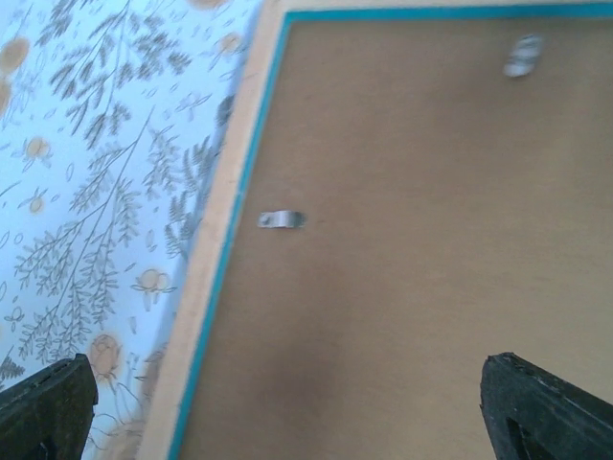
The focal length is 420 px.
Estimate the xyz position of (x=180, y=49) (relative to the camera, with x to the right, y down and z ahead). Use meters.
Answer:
(-0.078, -0.111, 0.250)

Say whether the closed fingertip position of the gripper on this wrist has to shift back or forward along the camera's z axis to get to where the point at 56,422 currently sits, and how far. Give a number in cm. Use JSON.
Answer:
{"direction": "back", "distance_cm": 1.7}

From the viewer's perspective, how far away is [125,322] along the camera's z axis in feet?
0.674

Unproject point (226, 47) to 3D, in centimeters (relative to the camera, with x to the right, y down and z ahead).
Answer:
(-4.8, -10.8, 24.2)

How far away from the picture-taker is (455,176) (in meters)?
0.192

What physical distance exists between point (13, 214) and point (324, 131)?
196 millimetres

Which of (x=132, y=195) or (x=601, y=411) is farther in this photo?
(x=132, y=195)

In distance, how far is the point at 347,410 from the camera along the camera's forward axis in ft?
0.567

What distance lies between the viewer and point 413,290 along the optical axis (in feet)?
0.595

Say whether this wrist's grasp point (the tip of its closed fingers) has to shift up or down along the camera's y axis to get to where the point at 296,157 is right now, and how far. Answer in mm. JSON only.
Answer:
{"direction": "up", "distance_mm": 70}

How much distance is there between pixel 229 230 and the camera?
0.644 feet

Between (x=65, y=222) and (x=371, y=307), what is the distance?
17.9cm

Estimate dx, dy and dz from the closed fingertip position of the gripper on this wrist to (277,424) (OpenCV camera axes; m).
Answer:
(-0.008, 0.049, 0.082)

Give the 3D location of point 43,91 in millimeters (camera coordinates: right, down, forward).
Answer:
(-178, -94, 266)

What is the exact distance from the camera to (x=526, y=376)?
0.080m

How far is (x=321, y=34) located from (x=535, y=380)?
7.99 inches

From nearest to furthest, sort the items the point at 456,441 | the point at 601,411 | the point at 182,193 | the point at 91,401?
the point at 601,411 → the point at 91,401 → the point at 456,441 → the point at 182,193

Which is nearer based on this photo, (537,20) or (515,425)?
(515,425)

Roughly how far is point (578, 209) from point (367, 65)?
0.118m

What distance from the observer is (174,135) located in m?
0.232

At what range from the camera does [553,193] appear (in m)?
0.181

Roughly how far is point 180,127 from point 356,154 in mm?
103

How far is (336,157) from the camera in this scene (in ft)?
0.676

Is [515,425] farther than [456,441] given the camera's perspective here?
No

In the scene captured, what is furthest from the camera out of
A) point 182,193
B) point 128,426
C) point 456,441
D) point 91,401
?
point 182,193

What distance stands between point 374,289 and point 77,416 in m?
0.128

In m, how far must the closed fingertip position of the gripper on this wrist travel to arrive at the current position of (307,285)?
0.097
